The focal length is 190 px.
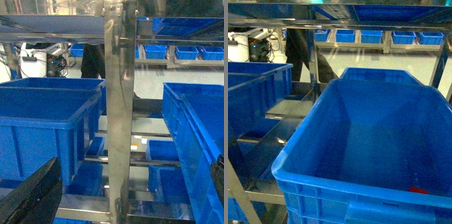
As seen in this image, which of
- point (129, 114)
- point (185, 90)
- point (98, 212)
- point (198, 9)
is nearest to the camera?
point (198, 9)

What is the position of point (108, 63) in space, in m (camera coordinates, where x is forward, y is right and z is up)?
(0.241, -0.004, 0.061)

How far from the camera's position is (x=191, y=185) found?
1.399 ft

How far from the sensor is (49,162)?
0.09 m

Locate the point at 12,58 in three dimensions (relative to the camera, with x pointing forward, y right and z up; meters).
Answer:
(1.040, -0.531, 0.286)

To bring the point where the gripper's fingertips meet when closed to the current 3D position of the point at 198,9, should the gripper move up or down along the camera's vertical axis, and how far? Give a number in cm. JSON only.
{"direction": "up", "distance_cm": 14.0}

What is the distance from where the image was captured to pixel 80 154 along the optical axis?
508mm

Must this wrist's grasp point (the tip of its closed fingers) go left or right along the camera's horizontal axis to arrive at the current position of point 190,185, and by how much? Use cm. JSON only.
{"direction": "right", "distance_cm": 17.1}

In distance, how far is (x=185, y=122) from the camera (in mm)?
535

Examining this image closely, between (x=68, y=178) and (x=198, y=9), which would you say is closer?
(x=198, y=9)

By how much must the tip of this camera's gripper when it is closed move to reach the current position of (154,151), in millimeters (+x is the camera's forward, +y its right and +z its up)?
(1083, 257, -226)

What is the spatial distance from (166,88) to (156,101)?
185 millimetres

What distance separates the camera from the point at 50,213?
0.289 ft

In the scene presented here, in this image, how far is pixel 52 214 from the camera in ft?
0.31

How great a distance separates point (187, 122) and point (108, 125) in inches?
11.73

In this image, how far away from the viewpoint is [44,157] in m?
0.44

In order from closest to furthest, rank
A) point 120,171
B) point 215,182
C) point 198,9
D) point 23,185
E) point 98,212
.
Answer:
point 23,185 → point 215,182 → point 198,9 → point 120,171 → point 98,212

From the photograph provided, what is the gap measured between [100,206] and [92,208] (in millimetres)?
18

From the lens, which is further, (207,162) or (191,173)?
(191,173)

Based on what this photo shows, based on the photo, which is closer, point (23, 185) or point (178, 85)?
point (23, 185)

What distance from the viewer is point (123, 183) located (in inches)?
13.59

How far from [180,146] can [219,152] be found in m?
0.28

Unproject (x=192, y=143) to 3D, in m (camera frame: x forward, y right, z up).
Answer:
(0.443, 0.195, -0.076)

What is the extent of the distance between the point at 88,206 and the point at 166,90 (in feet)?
2.13

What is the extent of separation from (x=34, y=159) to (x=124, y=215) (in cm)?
23.8

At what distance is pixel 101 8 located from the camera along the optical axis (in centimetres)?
21.4

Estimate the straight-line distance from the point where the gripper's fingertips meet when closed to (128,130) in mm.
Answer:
186
